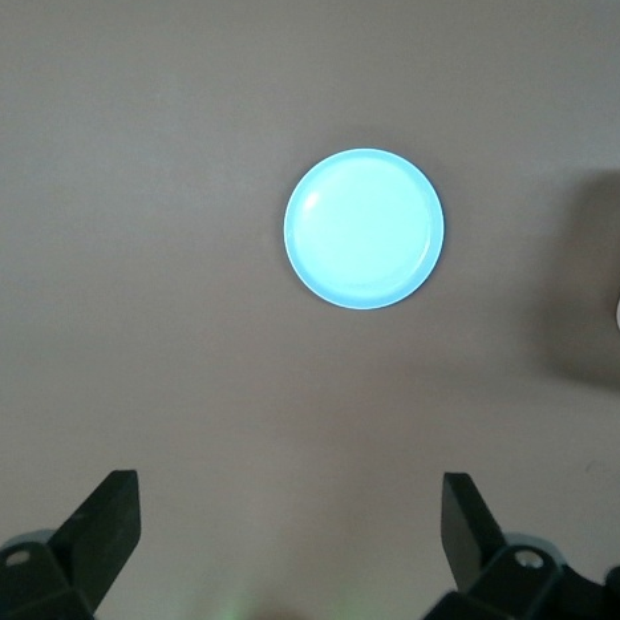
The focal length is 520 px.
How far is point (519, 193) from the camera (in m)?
0.60
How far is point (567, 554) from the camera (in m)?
0.67
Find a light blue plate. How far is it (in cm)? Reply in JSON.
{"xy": [364, 211], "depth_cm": 60.7}
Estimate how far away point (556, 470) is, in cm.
65.0
